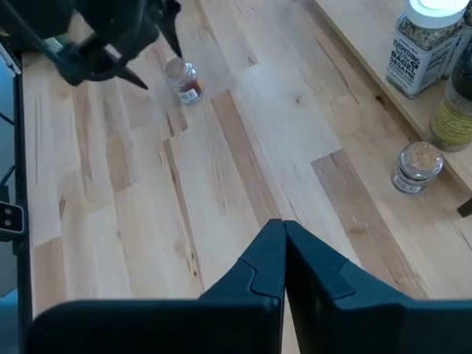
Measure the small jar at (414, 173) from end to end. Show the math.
Physical size ≈ 5.9 cm
Opposite edges: (405, 192), (430, 143)
Size in the image = √((430 − 405)² + (192 − 143)²) = 55 px
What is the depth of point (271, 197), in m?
0.389
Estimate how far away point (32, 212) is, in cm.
46.8
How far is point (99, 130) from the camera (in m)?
0.496
